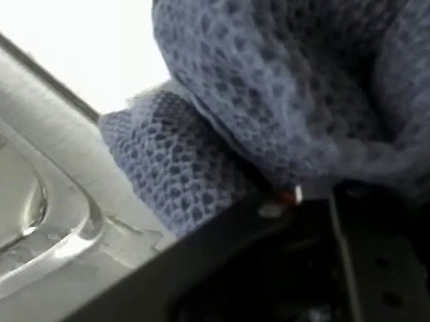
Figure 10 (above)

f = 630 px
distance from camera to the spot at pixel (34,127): 27.5 cm
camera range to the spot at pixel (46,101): 26.3 cm
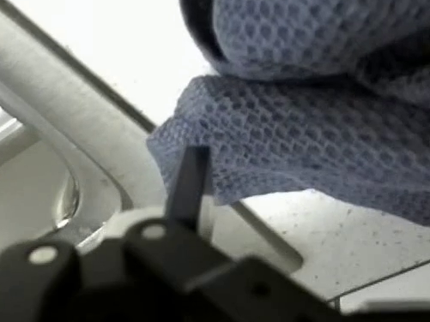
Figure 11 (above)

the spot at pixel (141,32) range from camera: 24.2 cm
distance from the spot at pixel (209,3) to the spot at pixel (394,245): 17.7 cm
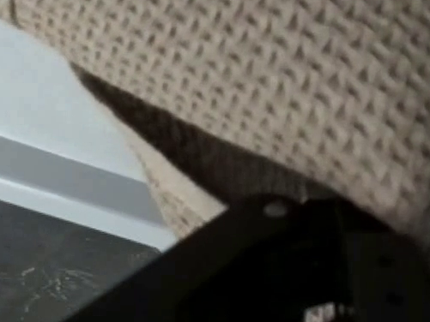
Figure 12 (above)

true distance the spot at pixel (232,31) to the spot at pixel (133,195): 15.2 cm
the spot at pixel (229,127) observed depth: 13.6 cm
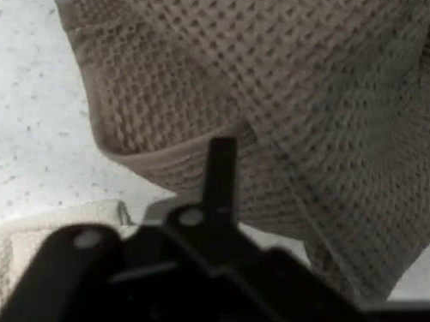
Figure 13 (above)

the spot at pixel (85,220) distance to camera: 29.4 cm
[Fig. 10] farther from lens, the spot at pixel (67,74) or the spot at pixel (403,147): the spot at pixel (67,74)
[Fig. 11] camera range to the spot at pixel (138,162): 29.3 cm
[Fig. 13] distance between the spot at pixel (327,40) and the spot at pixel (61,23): 11.9 cm
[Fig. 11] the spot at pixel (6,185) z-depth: 42.7 cm
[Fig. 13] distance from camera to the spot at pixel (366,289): 21.9 cm
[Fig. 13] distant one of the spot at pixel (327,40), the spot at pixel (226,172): the spot at pixel (327,40)
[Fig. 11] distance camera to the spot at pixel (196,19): 20.9 cm
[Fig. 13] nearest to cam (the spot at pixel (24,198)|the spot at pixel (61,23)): the spot at pixel (61,23)
